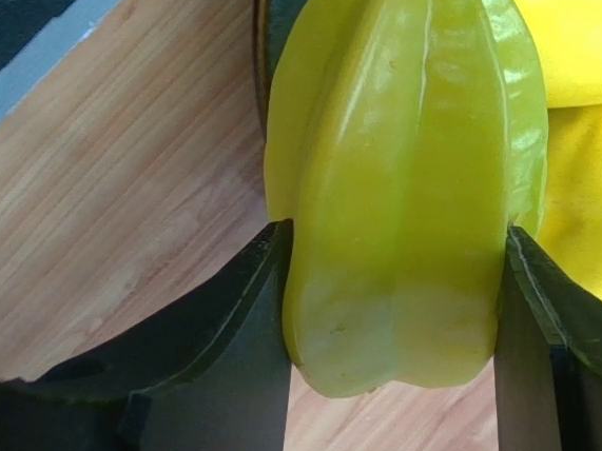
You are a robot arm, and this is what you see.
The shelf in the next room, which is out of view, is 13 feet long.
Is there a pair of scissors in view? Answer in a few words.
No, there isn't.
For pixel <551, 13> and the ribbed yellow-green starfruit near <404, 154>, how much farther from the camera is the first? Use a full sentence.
With the ribbed yellow-green starfruit near <404, 154> set to zero depth, pixel <551, 13> sits at 0.9 inches.
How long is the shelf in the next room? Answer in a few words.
13 feet
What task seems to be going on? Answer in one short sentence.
The gripper seems to be picking up or moving a starfruit.
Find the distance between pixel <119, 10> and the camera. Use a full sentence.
Pixel <119, 10> appears at a camera distance of 6.0 inches.
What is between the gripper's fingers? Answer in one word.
Starfruit
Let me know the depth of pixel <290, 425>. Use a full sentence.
In camera coordinates, pixel <290, 425> has a depth of 10.4 inches.
